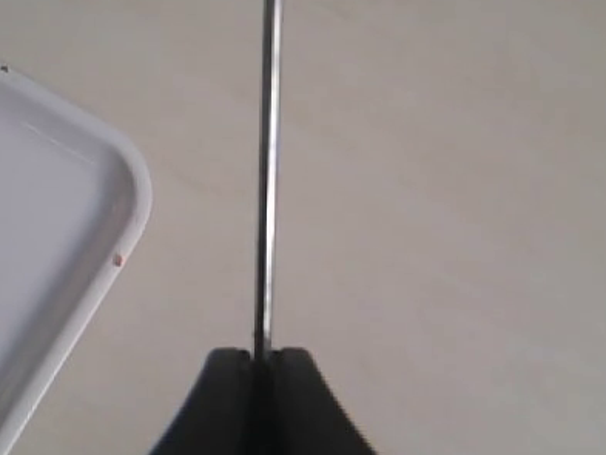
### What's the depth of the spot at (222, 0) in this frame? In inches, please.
12.2 in

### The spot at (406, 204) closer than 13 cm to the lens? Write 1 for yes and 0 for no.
0

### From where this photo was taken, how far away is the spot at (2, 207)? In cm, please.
26.6 cm

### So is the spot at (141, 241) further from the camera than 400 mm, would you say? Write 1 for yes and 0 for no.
0

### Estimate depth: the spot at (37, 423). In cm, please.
25.5 cm

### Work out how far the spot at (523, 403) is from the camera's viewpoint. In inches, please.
11.7 in

